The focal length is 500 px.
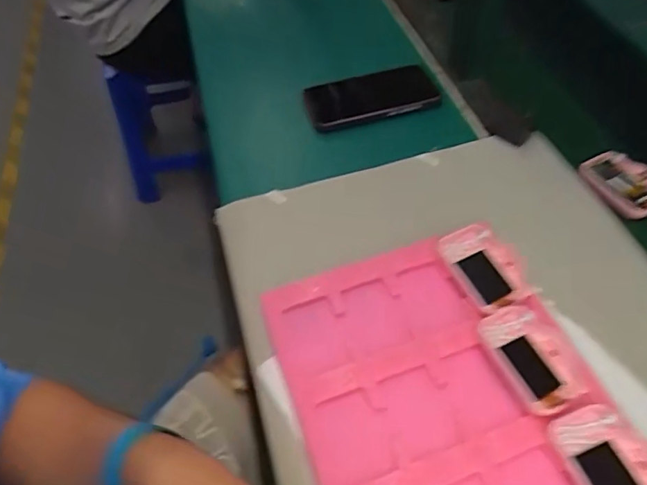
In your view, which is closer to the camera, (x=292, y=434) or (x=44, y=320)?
(x=292, y=434)

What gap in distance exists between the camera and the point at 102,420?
37.6 cm

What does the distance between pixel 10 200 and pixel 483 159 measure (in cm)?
153.5

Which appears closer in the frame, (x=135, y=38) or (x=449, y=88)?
(x=449, y=88)

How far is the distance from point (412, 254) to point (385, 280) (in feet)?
0.13

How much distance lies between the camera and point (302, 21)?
0.86 meters

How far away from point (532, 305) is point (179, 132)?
4.608 ft

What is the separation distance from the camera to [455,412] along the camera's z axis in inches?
15.10

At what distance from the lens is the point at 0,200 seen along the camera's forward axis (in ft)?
5.17

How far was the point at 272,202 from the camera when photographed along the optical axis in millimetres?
523

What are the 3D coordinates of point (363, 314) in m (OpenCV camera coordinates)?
(0.035, 0.062, 0.429)

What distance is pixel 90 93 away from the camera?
4.563 feet

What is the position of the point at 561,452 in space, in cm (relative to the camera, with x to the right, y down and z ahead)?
(17.1, 15.0, 35.4)

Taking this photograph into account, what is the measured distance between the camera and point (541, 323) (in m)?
0.41

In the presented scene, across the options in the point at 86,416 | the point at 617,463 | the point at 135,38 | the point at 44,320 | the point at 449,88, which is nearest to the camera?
the point at 617,463

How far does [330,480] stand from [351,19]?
26.56 inches

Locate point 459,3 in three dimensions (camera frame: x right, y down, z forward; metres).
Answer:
(0.216, -0.379, 0.768)

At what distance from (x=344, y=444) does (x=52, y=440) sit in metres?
0.21

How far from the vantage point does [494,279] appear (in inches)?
17.69

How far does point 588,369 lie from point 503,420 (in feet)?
0.28

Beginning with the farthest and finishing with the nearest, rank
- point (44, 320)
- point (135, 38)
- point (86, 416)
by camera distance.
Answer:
point (44, 320), point (135, 38), point (86, 416)

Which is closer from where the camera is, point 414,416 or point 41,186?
point 414,416

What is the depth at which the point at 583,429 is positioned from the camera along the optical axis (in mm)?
358
